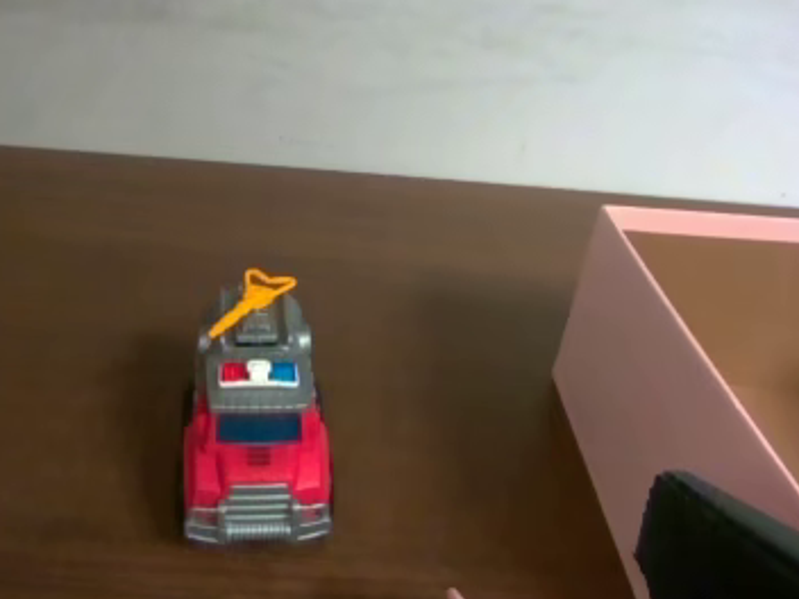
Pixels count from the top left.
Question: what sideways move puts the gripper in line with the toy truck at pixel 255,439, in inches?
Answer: Left: 0.7 inches

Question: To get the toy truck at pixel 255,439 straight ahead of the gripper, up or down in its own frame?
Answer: Down

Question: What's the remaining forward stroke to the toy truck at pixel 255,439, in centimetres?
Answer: 15.1 centimetres

